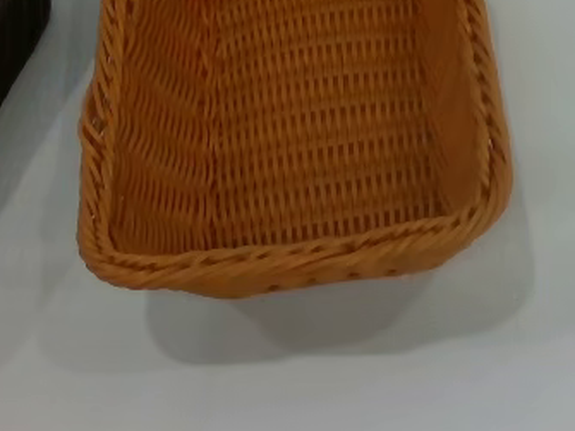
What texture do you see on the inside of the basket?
A woven, wicker-like texture
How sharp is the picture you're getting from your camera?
The picture is a little soft and grainy, but the main object is still clear.
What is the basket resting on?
The basket is resting on a pale, smooth surface.
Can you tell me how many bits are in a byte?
Eight bits
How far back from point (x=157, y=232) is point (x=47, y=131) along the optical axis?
9.2 cm
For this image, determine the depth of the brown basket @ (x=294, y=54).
58.4 cm
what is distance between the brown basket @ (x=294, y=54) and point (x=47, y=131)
14.7 cm
